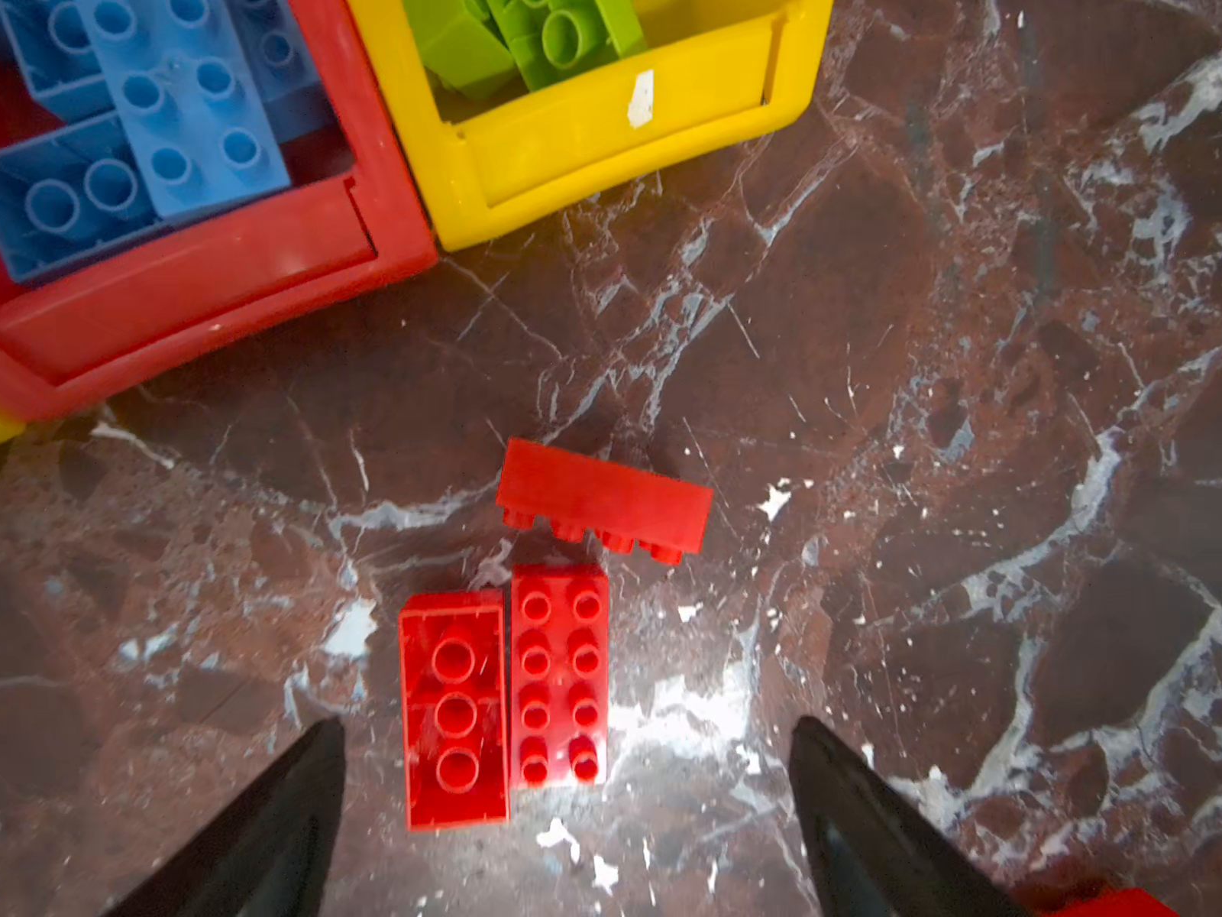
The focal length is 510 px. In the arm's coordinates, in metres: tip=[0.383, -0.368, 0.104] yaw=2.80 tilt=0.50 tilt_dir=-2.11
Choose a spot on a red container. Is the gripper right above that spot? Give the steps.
Red container: at (46, 348)
Going straight down, the gripper lands at: (542, 629)
Gap right in the picture ≈ -0.126 m
Gap up in the picture ≈ 0.076 m
Picture right, in the arm's axes = (cos(yaw), sin(yaw)) = (cos(2.80), sin(2.80)) = (-0.942, 0.335)
Picture up, in the arm's axes = (-sin(yaw), cos(yaw)) = (-0.335, -0.942)
Move = gap right · picture right + gap up · picture up = -0.126 · (-0.942, 0.335) + 0.076 · (-0.335, -0.942) = (0.093, -0.114) m
Target = tip + move = (0.383, -0.368) + (0.093, -0.114) = (0.476, -0.482) m
Distance to move = √(0.093² + (-0.114)²) = 0.147 m
Lined up (within 0.02 m)? 0.147 ≥ 0.02, so no
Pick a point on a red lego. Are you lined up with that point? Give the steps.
Red lego: at (632, 504)
Going straight down, the gripper lands at: (542, 629)
Gap right in the picture ≈ 0.026 m
Gap up in the picture ≈ 0.038 m
Picture right, in the arm's axes = (cos(yaw), sin(yaw)) = (cos(2.80), sin(2.80)) = (-0.942, 0.335)
Picture up, in the arm's axes = (-sin(yaw), cos(yaw)) = (-0.335, -0.942)
Move = gap right · picture right + gap up · picture up = 0.026 · (-0.942, 0.335) + 0.038 · (-0.335, -0.942) = (-0.037, -0.027) m
Target = tip + move = (0.383, -0.368) + (-0.037, -0.027) = (0.346, -0.395) m
Distance to move = √((-0.037)² + (-0.027)²) = 0.046 m
Lined up (within 0.02 m)? 0.046 ≥ 0.02, so no
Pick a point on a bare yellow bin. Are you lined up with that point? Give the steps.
Bare yellow bin: at (505, 157)
Going straight down, the gripper lands at: (542, 629)
Gap right in the picture ≈ -0.012 m
Gap up in the picture ≈ 0.125 m
Picture right, in the arm's axes = (cos(yaw), sin(yaw)) = (cos(2.80), sin(2.80)) = (-0.942, 0.335)
Picture up, in the arm's axes = (-sin(yaw), cos(yaw)) = (-0.335, -0.942)
Move = gap right · picture right + gap up · picture up = -0.012 · (-0.942, 0.335) + 0.125 · (-0.335, -0.942) = (-0.031, -0.122) m
Target = tip + move = (0.383, -0.368) + (-0.031, -0.122) = (0.352, -0.490) m
Distance to move = √((-0.031)² + (-0.122)²) = 0.126 m
Lined up (within 0.02 m)? 0.126 ≥ 0.02, so no
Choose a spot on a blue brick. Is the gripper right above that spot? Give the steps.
Blue brick: at (62, 199)
Going straight down, the gripper lands at: (542, 629)
Gap right in the picture ≈ -0.134 m
Gap up in the picture ≈ 0.118 m
Picture right, in the arm's axes = (cos(yaw), sin(yaw)) = (cos(2.80), sin(2.80)) = (-0.942, 0.335)
Picture up, in the arm's axes = (-sin(yaw), cos(yaw)) = (-0.335, -0.942)
Move = gap right · picture right + gap up · picture up = -0.134 · (-0.942, 0.335) + 0.118 · (-0.335, -0.942) = (0.087, -0.156) m
Target = tip + move = (0.383, -0.368) + (0.087, -0.156) = (0.470, -0.524) m
Distance to move = √(0.087² + (-0.156)²) = 0.179 m
Lined up (within 0.02 m)? 0.179 ≥ 0.02, so no
